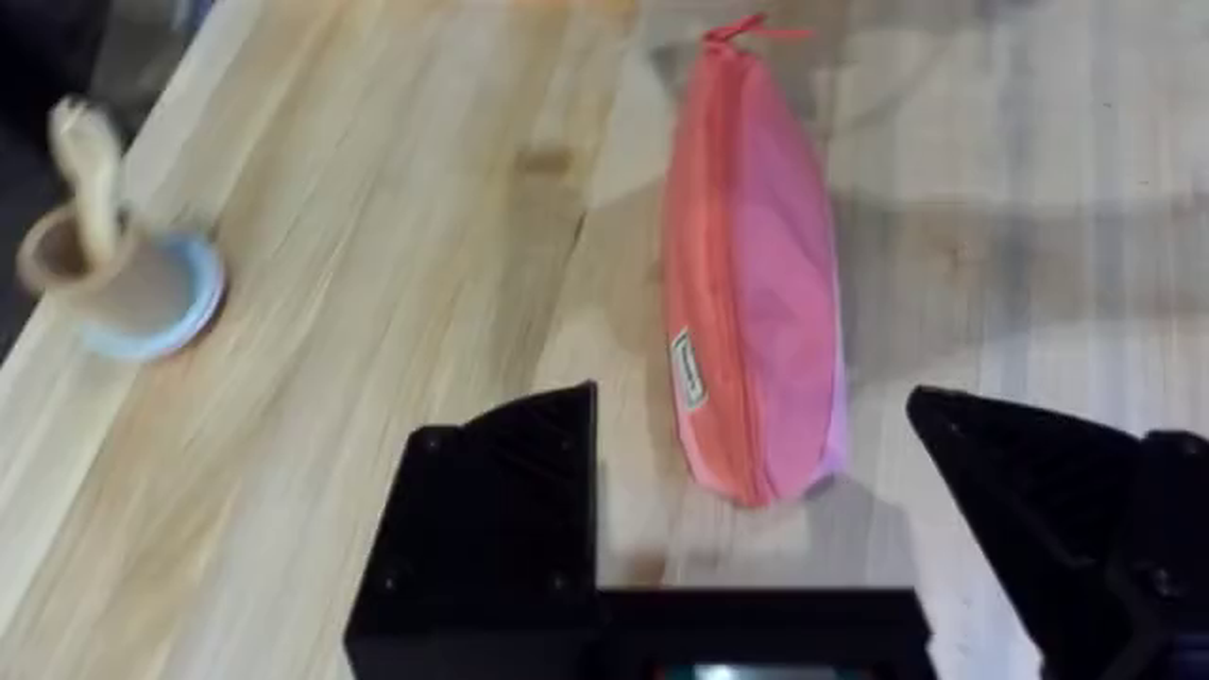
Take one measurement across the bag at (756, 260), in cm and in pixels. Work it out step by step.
Physical size ≈ 8.3 cm
Edges: (665, 267), (833, 255)
Size in the image = sqrt((833 - 665)^2 + (267 - 255)^2) = 168 px
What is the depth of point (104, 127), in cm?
33.0
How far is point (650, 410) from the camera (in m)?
0.364
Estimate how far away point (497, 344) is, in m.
0.386
